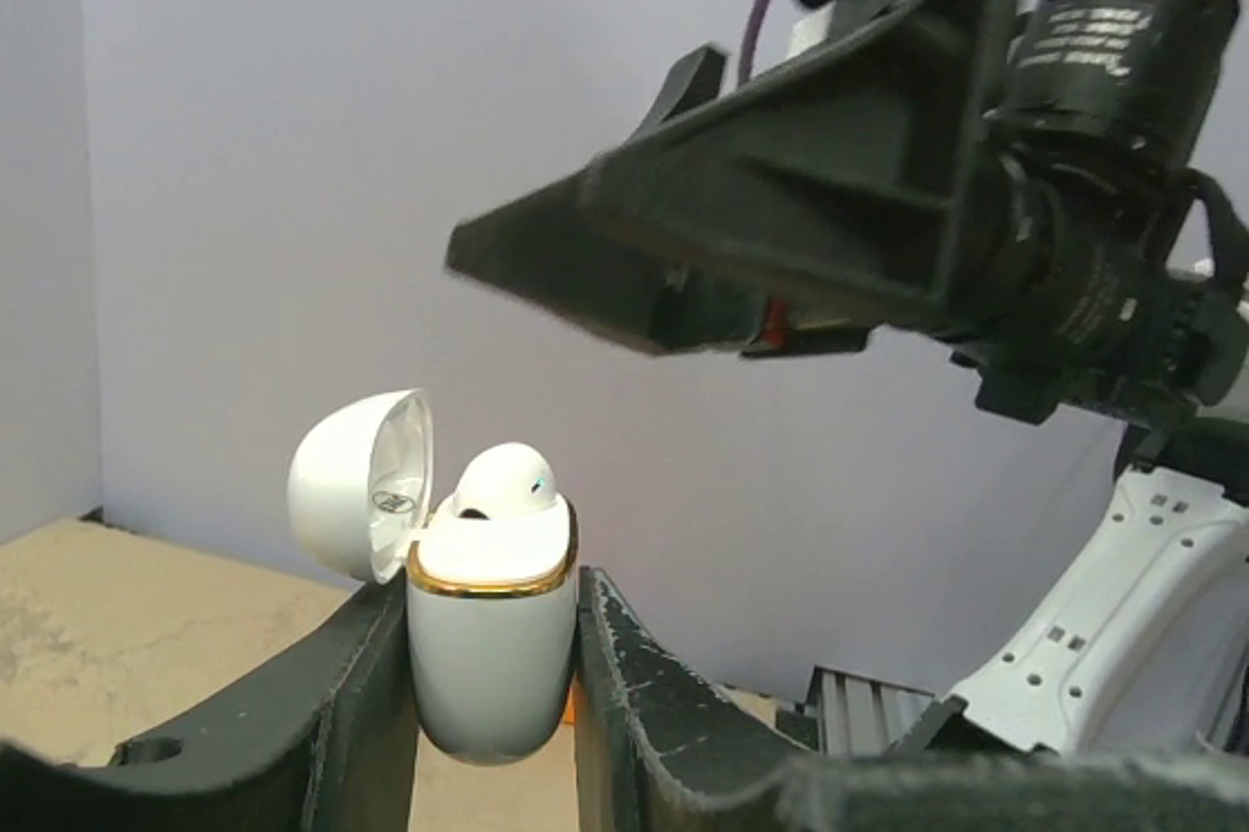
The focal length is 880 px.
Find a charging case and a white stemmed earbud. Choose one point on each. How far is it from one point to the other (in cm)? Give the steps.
Charging case: pixel (489, 581), depth ≈ 11.1 cm
White stemmed earbud: pixel (510, 481), depth ≈ 13.0 cm
Offset across the image ≈ 1.2 cm
Depth offset = 13.0 − 11.1 = 1.9 cm
Total distance = √(offset across the image² + depth offset²) = √(1.2² + 1.9²) = 2.2 cm
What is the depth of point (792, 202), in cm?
18.2
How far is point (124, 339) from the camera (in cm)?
85.5
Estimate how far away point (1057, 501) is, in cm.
66.1
